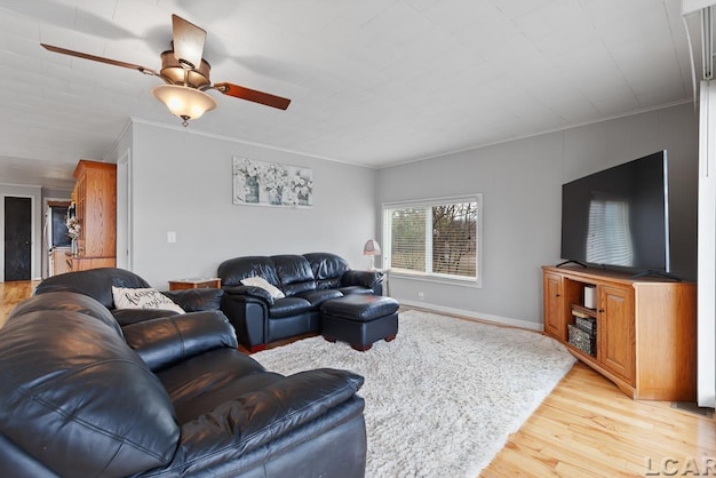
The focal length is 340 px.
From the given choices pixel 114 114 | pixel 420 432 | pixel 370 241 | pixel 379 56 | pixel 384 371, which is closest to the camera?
pixel 420 432

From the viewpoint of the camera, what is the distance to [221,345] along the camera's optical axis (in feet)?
6.71

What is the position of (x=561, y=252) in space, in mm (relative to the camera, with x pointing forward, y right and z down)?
(3873, 2330, 151)

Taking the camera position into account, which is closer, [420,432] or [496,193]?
[420,432]

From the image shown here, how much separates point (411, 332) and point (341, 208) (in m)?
2.53

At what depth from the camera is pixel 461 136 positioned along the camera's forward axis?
4330mm

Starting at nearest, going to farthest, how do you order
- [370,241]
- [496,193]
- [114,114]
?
[114,114], [496,193], [370,241]

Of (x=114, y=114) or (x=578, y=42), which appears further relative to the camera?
(x=114, y=114)

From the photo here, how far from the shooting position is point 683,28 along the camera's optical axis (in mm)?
2082

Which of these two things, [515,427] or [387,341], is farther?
[387,341]

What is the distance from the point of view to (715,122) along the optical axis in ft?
7.15

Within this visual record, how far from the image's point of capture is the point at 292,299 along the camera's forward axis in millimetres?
3775

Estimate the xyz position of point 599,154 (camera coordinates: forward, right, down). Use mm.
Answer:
(3714, 2662, -925)

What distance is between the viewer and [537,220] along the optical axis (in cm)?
422

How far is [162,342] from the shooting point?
71.7 inches

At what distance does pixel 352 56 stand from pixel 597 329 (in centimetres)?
292

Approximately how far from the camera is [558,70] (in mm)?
2621

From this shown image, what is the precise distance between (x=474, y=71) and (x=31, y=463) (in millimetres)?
3052

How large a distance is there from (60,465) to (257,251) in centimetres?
412

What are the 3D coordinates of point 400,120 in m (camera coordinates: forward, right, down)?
(3.74, 0.47, -1.31)

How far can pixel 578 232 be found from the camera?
3.44 meters

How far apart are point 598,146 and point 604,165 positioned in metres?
0.21

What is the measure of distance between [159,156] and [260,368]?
312cm
